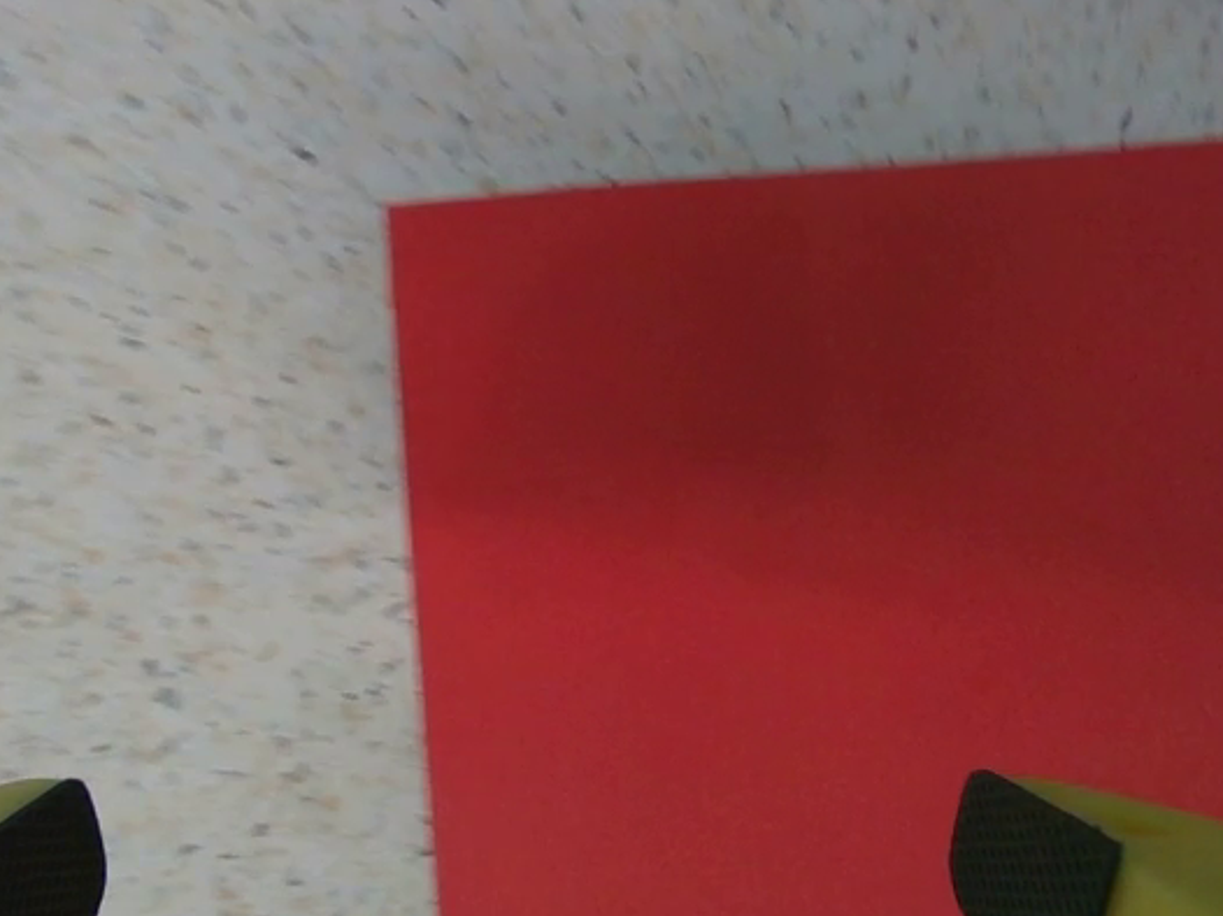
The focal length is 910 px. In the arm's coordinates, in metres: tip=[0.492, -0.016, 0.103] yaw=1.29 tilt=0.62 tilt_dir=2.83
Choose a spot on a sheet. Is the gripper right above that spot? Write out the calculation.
Sheet: pixel (812, 617)
Spot straight below the gripper: (517, 730)
Offset right in the picture: about 0.060 m
Offset up in the picture: about 0.023 m
Picture right, in the arm's axes = (cos(yaw), sin(yaw)) = (cos(1.29), sin(1.29)) = (0.277, 0.961)
Picture up, in the arm's axes = (-sin(yaw), cos(yaw)) = (-0.961, 0.277)
Move = offset right * picture right + offset up * picture up = 0.060 * (0.277, 0.961) + 0.023 * (-0.961, 0.277) = (-0.005, 0.064) m
New position = tip + move = (0.492, -0.016) + (-0.005, 0.064) = (0.487, 0.048) m
Length of the move = sqrt((-0.005)^2 + 0.064^2) = 0.064 m
Lined up (within 0.02 m)? 0.064 >= 0.02, so no
